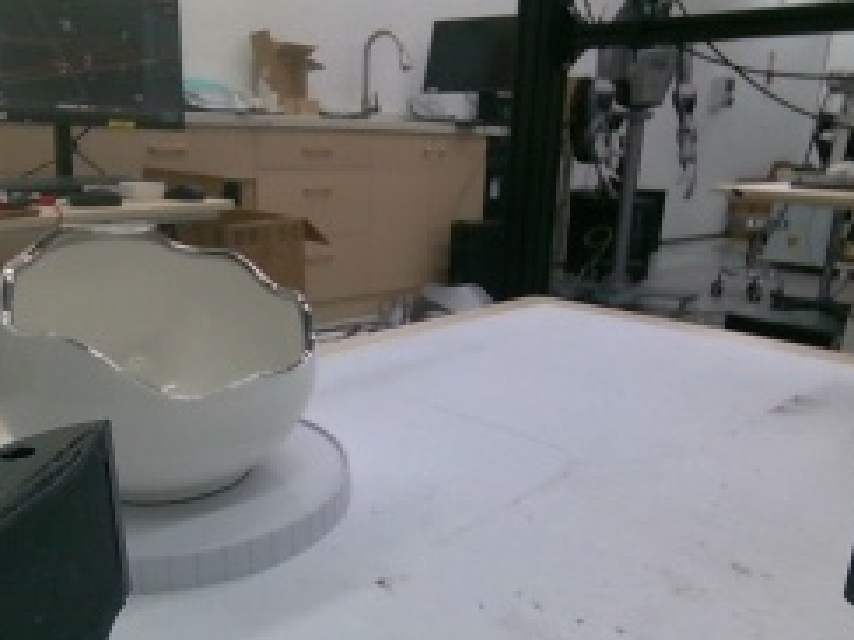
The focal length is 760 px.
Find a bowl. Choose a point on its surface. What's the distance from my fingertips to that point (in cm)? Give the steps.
Where the fingertips would meet: pixel (474, 463), depth ≈ 11.4 cm
Bowl: pixel (145, 333), depth ≈ 36.5 cm
Forward = object depth - fingertip depth = 36.5 - 11.4 = 25.1 cm
Right of the fingertips ≈ -13.7 cm
Down from the fingertips ≈ -4.6 cm
Distance = sqrt(forward^2 + right^2 + down^2) = sqrt(25.1^2 + (-13.7)^2 + (-4.6)^2) = 29.0 cm
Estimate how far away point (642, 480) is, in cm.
39.2
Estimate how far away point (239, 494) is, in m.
0.328
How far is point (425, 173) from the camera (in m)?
3.168
